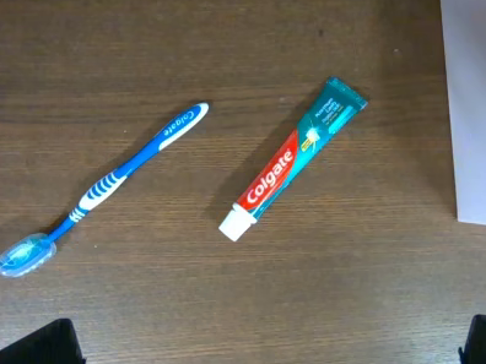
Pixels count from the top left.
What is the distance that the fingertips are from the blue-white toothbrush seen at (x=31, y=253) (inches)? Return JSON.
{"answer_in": 10.0}

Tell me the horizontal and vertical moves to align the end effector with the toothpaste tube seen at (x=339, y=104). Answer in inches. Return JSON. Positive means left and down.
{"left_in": -1.9, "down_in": -0.1}

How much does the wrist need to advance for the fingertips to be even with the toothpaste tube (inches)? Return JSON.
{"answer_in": 9.0}

